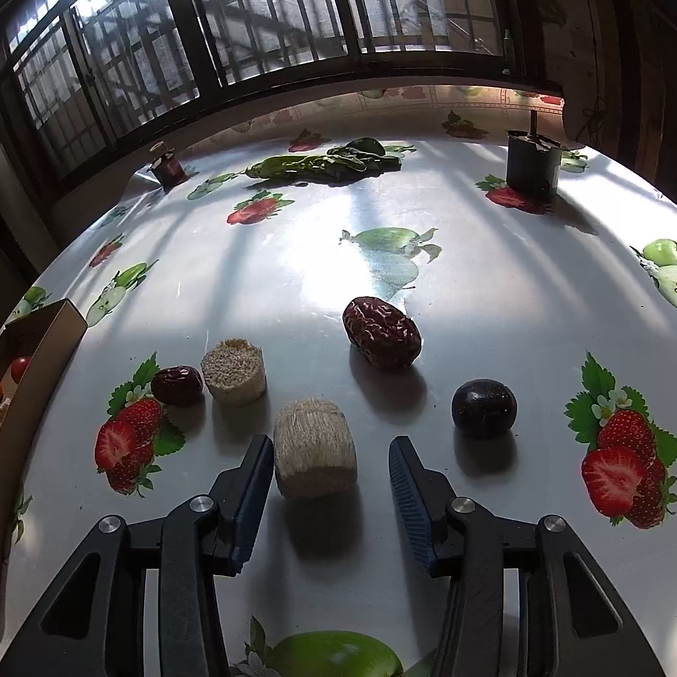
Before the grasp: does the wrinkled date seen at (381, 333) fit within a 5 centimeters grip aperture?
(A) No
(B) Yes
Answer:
B
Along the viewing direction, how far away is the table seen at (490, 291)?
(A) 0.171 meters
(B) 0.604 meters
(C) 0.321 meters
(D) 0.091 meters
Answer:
A
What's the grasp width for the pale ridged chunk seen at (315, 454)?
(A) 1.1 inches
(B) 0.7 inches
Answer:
A
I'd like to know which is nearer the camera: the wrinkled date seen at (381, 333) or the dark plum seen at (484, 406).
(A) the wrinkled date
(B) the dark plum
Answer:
B
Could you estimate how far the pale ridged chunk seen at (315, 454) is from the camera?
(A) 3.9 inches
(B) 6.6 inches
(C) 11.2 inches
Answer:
A
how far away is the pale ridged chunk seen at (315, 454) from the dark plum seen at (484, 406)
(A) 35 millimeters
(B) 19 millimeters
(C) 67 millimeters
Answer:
C
